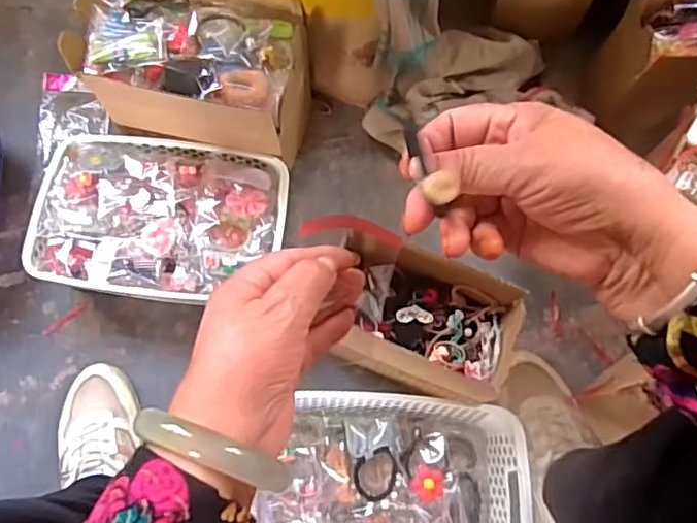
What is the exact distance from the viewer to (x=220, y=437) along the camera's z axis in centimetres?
26.6

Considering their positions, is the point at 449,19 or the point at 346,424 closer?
the point at 346,424

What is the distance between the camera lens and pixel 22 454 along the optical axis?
728 millimetres

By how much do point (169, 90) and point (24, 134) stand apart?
1.126 feet

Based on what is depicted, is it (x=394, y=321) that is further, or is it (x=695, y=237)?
(x=394, y=321)

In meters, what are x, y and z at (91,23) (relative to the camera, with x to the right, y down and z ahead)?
(-0.299, -0.276, 0.666)

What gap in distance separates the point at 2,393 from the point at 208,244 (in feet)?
1.063

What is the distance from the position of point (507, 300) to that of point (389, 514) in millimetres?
274

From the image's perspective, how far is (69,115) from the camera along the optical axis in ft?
2.823

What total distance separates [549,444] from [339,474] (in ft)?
0.759

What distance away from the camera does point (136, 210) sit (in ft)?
2.347

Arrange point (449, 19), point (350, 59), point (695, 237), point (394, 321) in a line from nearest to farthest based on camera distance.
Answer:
point (695, 237) → point (394, 321) → point (350, 59) → point (449, 19)

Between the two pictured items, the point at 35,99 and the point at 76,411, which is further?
the point at 35,99

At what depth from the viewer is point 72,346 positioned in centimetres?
76.7

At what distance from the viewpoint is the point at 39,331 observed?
762 mm

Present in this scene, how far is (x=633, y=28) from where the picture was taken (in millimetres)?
763

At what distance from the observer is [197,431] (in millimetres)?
265

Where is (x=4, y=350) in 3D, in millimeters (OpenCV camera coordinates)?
(-437, 111, 759)

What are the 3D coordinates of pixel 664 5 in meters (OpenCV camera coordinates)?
(0.397, -0.325, 0.772)

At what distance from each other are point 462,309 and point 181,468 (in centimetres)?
50.7

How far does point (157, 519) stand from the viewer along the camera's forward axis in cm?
24.5

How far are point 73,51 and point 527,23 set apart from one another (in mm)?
607

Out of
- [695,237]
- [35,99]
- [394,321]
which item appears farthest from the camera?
[35,99]
